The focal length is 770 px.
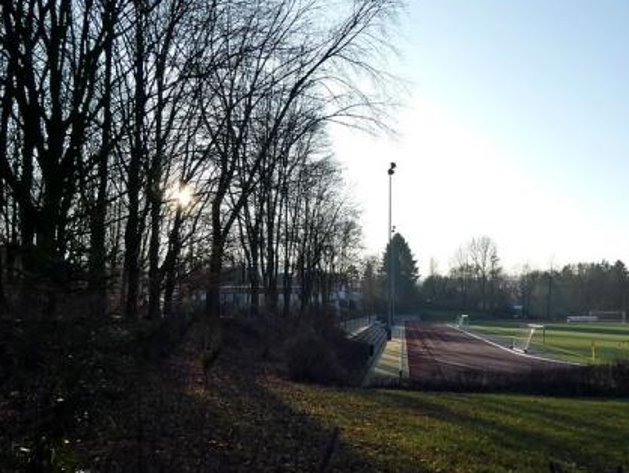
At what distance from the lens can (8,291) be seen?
1198 cm

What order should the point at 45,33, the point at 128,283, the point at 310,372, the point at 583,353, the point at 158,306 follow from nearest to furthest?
the point at 45,33
the point at 128,283
the point at 158,306
the point at 310,372
the point at 583,353

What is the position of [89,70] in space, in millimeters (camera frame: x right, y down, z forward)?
(-3769, -2793, 13292)

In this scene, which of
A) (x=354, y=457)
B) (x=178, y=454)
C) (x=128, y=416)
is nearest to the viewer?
(x=178, y=454)

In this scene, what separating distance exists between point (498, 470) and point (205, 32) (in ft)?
35.5

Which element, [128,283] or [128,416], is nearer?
[128,416]

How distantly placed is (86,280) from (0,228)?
225 inches

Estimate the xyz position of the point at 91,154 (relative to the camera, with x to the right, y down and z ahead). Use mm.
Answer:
(-3992, -1467, 14151)

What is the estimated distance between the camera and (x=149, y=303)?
1839 cm

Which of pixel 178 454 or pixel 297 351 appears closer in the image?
pixel 178 454

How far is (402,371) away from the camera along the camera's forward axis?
2973 cm

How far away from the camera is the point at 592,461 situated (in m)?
10.6

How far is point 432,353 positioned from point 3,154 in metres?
36.5

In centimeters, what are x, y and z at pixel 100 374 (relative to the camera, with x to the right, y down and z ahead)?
(-195, 126, 718)

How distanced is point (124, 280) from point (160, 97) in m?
3.73

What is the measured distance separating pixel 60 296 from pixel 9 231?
22.8 feet

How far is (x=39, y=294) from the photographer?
343 inches

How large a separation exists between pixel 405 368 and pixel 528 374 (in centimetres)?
938

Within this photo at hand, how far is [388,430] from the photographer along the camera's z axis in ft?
42.3

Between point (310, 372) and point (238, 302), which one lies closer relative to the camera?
point (310, 372)

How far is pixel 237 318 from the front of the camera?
1351 inches

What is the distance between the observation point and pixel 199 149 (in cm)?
1761

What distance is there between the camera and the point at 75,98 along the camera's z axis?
1311cm
